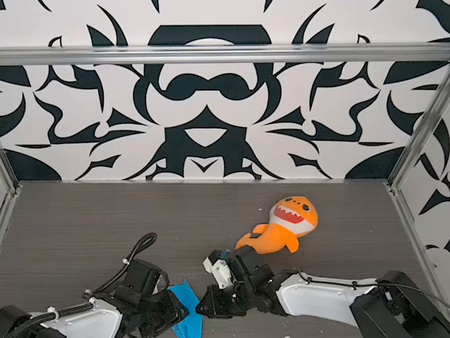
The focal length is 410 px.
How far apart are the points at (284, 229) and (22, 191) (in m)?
0.79
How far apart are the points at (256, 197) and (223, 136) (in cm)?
23.3
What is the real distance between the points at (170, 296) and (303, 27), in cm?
68.0
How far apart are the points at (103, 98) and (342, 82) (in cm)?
62.1
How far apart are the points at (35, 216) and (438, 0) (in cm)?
115.0
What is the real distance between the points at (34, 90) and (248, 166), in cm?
64.6
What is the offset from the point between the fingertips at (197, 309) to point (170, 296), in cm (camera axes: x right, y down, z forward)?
-5.9, -4.7, -9.6
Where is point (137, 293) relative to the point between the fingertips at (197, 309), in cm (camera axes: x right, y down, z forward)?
-11.6, -7.0, -19.4
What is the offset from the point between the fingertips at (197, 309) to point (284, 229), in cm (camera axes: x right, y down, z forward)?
22.7, -18.2, 11.4
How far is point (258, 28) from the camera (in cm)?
92.0
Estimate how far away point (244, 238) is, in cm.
109.6
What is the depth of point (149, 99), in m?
1.07
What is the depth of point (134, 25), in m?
0.93
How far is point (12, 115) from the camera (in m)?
1.10
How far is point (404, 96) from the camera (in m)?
1.06
